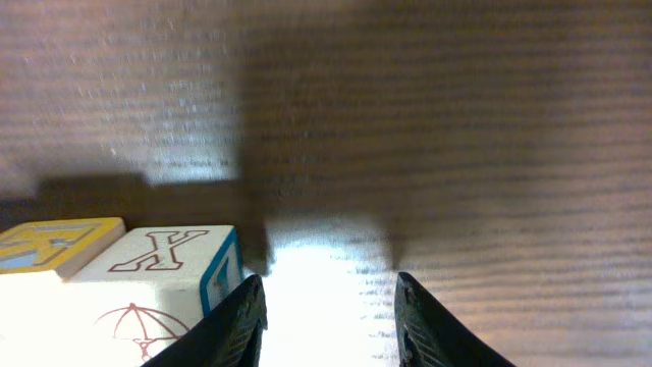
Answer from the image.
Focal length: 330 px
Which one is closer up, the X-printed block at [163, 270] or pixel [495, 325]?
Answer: X-printed block at [163, 270]
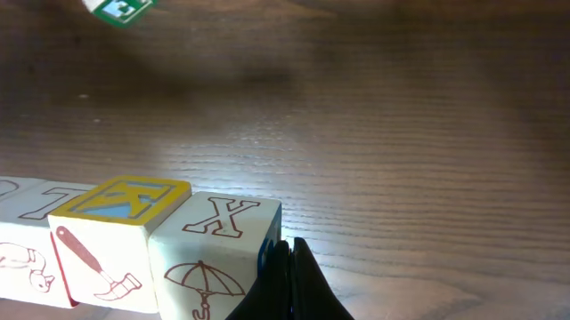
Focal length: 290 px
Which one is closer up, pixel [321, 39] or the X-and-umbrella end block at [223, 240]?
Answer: X-and-umbrella end block at [223, 240]
